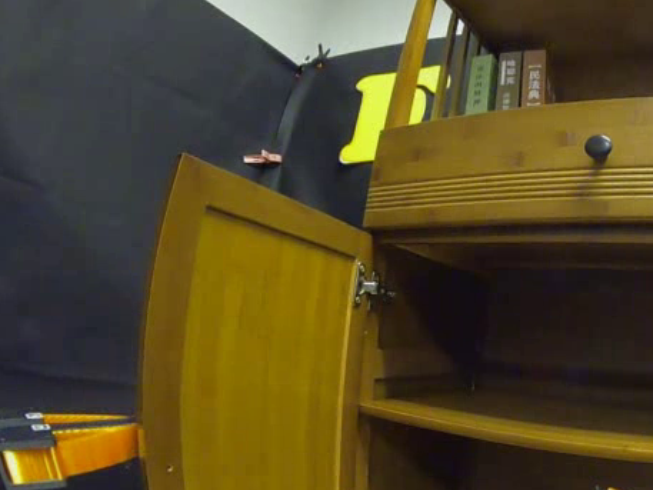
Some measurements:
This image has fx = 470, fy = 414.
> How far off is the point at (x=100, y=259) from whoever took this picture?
89.5 cm.
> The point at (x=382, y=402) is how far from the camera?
50.8 cm.
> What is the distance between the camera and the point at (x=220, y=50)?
108.9 cm.
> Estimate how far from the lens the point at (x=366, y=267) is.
50.8 cm.
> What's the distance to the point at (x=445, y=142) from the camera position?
48.9 cm.
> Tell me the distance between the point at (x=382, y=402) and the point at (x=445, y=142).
34.9 cm.
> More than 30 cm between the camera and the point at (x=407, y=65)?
Yes.
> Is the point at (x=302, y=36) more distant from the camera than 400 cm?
No.
